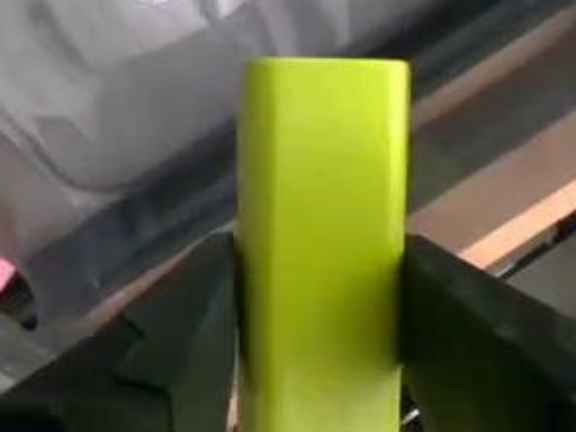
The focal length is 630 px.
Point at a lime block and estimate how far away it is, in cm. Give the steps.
Location: (322, 246)
Edges: (244, 283), (397, 283)
Span in the image = 397 - 244 = 153 px
True span ≈ 2.3 cm
Depth = focal length · true span / span in the image = 630 · 2.3 / 153 = 9.5 cm
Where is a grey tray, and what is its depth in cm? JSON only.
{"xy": [191, 117], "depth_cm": 21.4}
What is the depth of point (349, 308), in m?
0.092
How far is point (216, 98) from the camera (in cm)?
21.3
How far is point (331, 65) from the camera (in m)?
0.091
